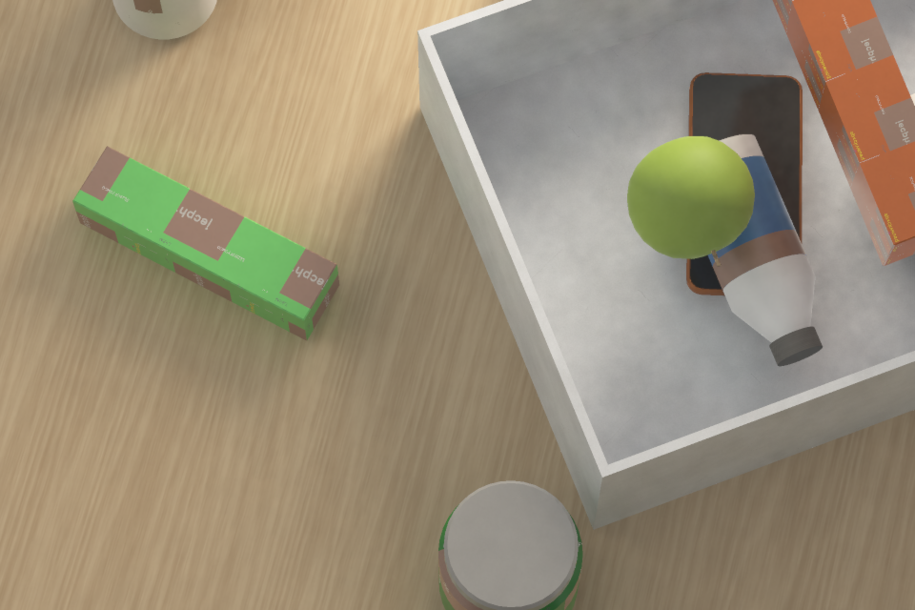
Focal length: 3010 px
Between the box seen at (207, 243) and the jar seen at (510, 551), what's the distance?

The distance of the box seen at (207, 243) from the jar seen at (510, 551) is about 0.28 meters.

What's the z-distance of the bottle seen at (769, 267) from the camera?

The z-distance from the camera to the bottle seen at (769, 267) is 1.83 meters.

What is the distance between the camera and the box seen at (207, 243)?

The estimated depth of the box seen at (207, 243) from the camera is 1.86 meters.

